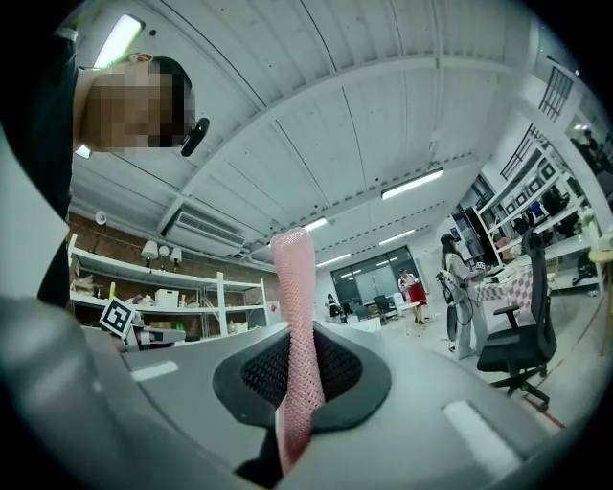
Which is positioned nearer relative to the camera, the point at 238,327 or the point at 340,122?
the point at 340,122

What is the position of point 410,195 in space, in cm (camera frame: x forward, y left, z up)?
(273.8, -235.0, 119.8)

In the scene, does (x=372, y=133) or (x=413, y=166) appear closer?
(x=372, y=133)

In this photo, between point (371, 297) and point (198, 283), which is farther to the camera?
point (371, 297)

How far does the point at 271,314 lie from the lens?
2.84 meters

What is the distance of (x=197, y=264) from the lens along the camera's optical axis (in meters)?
2.39

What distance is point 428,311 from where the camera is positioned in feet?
10.84

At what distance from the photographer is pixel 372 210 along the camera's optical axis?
10.013ft

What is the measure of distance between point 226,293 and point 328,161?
9.970ft

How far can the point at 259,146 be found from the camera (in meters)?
1.38

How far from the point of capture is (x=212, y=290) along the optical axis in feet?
8.05

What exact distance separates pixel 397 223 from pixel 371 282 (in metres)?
2.35

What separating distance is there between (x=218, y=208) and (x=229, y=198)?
0.902 ft

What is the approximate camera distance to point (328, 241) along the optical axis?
415.9 centimetres

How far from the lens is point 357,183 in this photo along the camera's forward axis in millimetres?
2217

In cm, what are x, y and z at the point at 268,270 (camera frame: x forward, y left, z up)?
(415.3, 110.0, -63.8)

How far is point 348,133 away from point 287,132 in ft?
2.34
